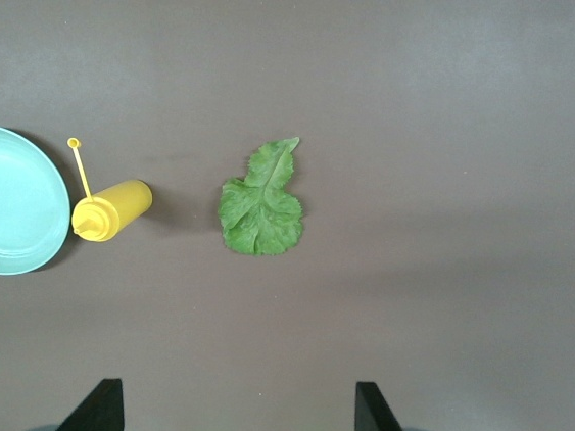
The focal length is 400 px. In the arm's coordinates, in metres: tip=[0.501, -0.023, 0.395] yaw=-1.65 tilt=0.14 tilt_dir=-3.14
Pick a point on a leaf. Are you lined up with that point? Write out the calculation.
Leaf: at (260, 217)
Going straight down, the gripper lands at: (254, 218)
Gap right in the picture ≈ 0.009 m
Gap up in the picture ≈ 0.002 m
Picture right, in the arm's axes = (cos(yaw), sin(yaw)) = (cos(-1.65), sin(-1.65)) = (-0.079, -0.997)
Picture up, in the arm's axes = (-sin(yaw), cos(yaw)) = (0.997, -0.079)
Move = gap right × picture right + gap up × picture up = 0.009 × (-0.079, -0.997) + 0.002 × (0.997, -0.079) = (0.001, -0.009) m
Goal = tip + move = (0.501, -0.023) + (0.001, -0.009) = (0.502, -0.032) m
Distance to move = √(0.001² + (-0.009)²) = 0.009 m
Lined up (within 0.02 m)? 0.009 < 0.02, so yes
